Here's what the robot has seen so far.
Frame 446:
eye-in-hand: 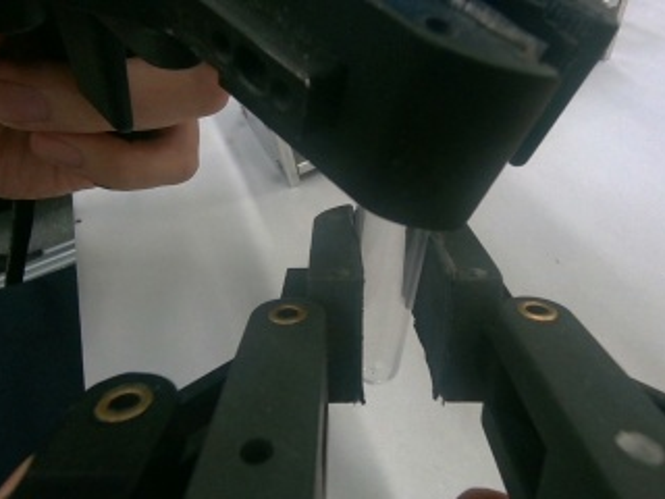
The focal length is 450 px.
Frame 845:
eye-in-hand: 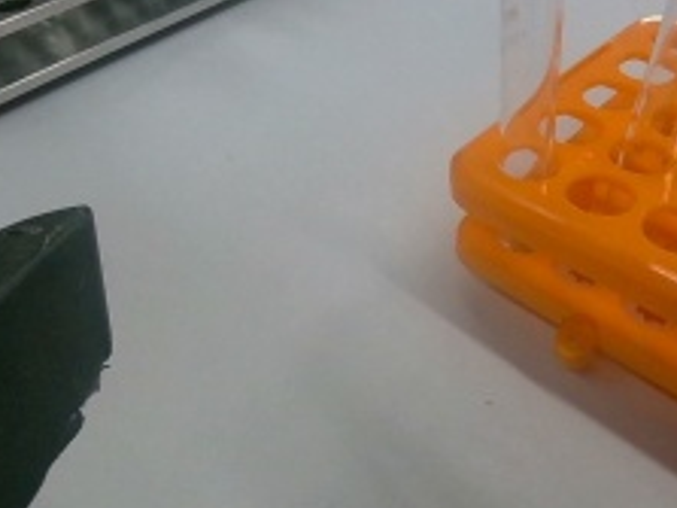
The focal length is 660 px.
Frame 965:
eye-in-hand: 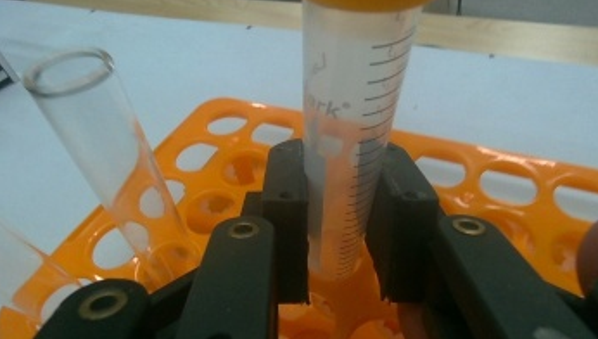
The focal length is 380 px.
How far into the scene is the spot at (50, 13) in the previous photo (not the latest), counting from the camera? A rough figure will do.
322 millimetres

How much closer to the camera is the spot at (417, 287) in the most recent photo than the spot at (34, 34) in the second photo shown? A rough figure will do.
258 millimetres

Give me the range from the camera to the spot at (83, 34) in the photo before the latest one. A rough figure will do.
346 millimetres

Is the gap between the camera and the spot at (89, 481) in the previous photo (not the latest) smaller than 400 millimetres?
yes

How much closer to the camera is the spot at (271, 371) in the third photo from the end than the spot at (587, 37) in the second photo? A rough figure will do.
268 millimetres

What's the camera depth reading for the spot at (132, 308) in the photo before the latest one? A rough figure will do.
232 millimetres

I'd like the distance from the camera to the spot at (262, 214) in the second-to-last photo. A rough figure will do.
259 millimetres

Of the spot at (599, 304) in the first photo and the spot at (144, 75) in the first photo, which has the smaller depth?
the spot at (144, 75) in the first photo

